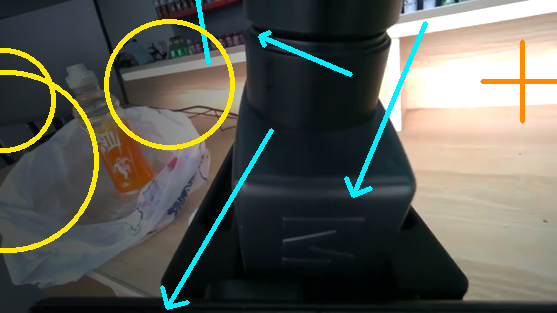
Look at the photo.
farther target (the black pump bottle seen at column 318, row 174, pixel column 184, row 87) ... pixel column 184, row 87
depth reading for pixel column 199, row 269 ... 2.7in
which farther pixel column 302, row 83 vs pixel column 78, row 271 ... pixel column 78, row 271
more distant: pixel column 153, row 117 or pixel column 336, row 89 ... pixel column 153, row 117
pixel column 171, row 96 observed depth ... 35.2in
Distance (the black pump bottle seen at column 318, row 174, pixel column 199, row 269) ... 1.5in
